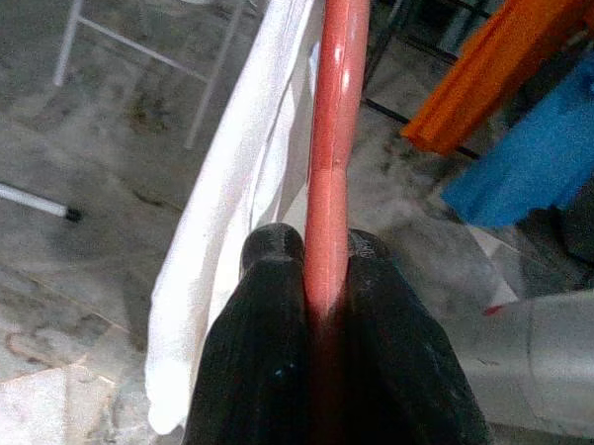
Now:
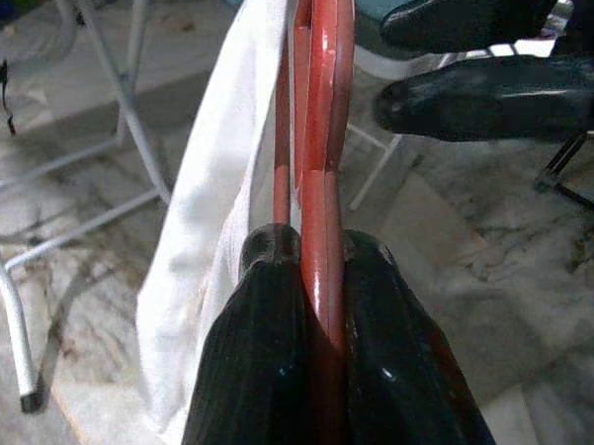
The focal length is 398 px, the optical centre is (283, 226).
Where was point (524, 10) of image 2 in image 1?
moved
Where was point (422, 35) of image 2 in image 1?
moved
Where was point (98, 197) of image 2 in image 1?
out of view
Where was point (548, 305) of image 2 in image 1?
[370, 205]
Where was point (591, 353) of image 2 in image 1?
[404, 236]
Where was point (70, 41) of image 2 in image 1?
out of view
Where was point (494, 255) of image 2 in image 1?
hidden
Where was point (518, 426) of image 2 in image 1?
hidden
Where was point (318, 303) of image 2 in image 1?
moved
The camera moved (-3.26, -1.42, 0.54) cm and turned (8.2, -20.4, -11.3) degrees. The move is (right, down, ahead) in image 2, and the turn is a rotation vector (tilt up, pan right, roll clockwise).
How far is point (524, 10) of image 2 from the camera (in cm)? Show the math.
Same point in image 1: it moved, so can't triangulate
Estimated depth ≈ 14.9 cm
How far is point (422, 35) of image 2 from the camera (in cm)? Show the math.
Same point in image 1: it moved, so can't triangulate
Estimated depth ≈ 15.9 cm
